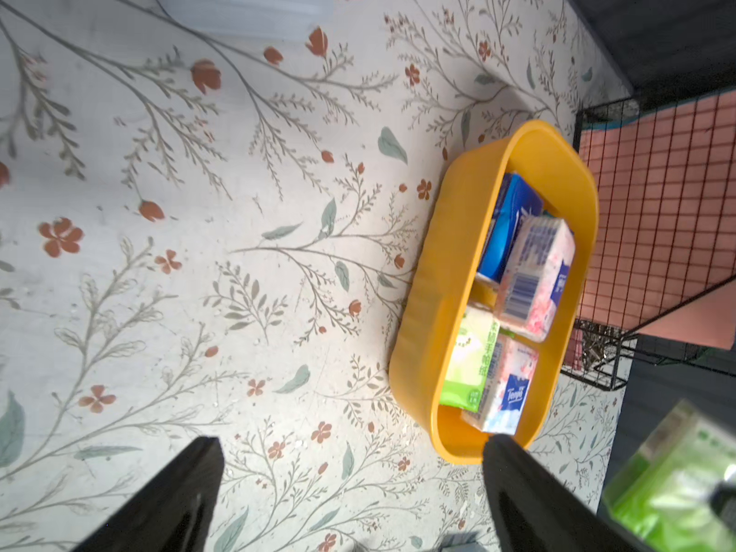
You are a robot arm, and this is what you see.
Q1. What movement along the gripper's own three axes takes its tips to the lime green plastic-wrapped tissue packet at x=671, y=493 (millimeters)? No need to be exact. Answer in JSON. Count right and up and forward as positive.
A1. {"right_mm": 172, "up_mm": -82, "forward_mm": 35}

